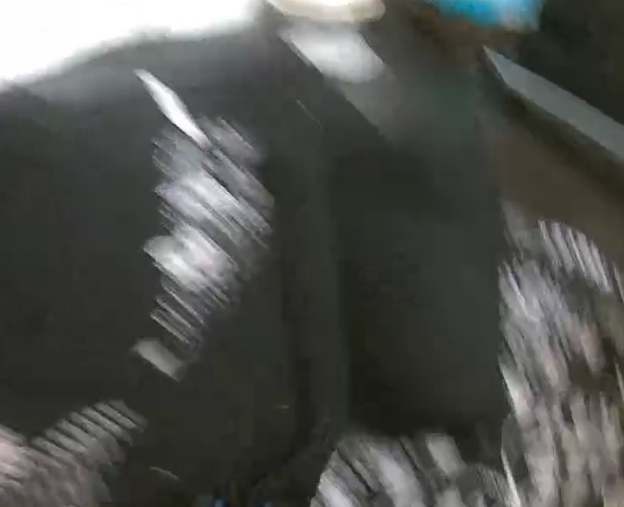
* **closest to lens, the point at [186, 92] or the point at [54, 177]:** point at [54, 177]
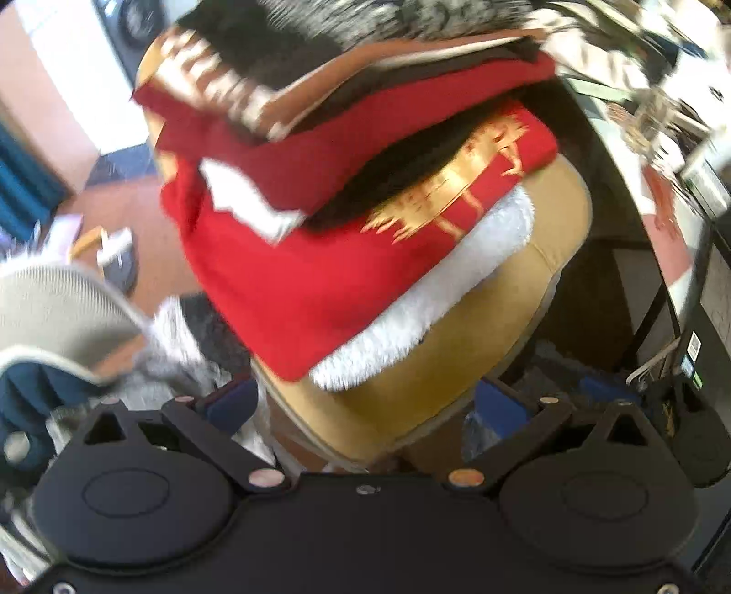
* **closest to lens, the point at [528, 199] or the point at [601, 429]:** point at [601, 429]
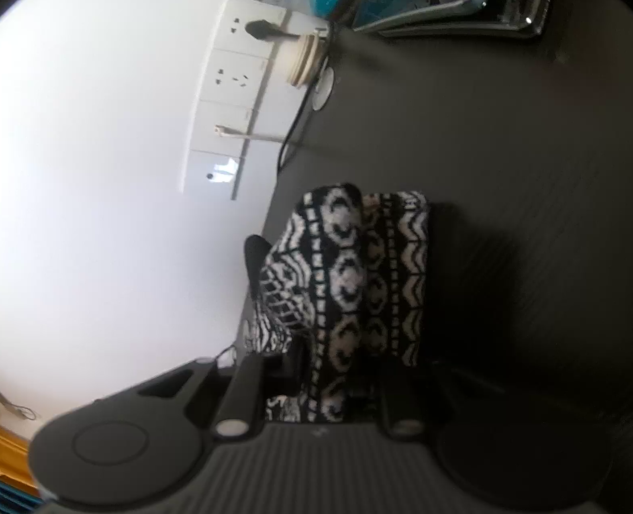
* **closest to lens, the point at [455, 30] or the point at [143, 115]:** point at [455, 30]
